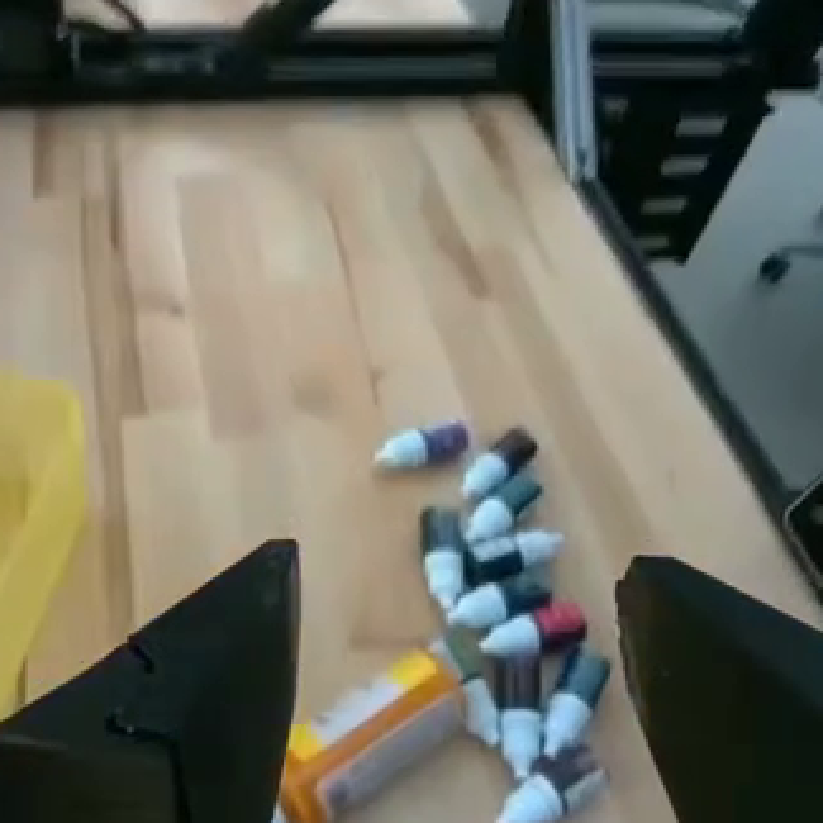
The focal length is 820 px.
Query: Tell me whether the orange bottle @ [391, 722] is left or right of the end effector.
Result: Left.
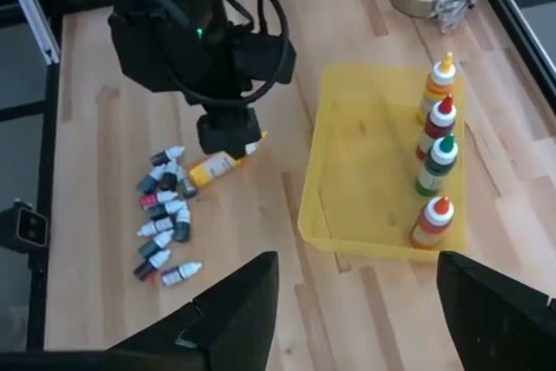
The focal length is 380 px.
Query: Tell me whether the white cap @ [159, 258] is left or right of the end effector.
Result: Left.
